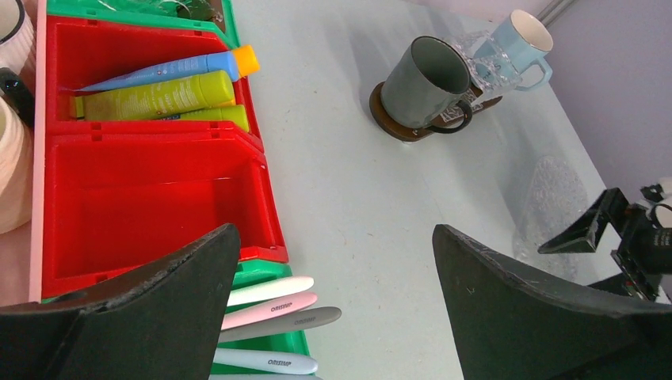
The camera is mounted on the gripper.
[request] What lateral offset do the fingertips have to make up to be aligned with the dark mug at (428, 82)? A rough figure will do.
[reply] Right by 107 mm.
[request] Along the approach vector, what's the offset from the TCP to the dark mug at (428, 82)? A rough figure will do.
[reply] 270 mm.
